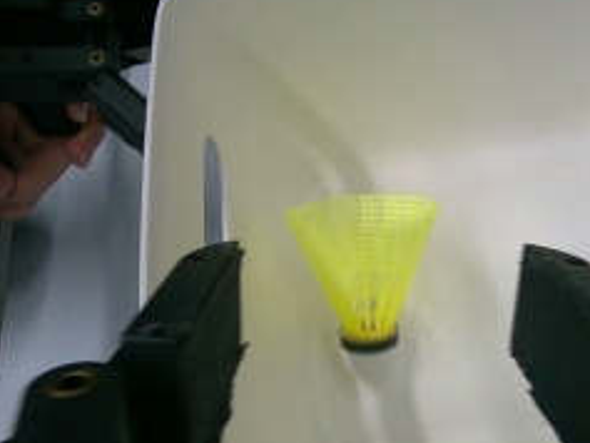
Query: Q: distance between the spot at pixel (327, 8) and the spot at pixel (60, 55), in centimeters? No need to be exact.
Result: 10 cm
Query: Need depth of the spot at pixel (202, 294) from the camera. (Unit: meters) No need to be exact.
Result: 0.08 m
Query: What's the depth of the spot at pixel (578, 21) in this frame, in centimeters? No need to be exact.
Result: 24 cm
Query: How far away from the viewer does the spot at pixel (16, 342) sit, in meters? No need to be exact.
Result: 0.30 m
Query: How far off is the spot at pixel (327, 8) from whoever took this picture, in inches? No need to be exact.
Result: 9 in
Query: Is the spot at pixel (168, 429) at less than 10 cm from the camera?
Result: yes
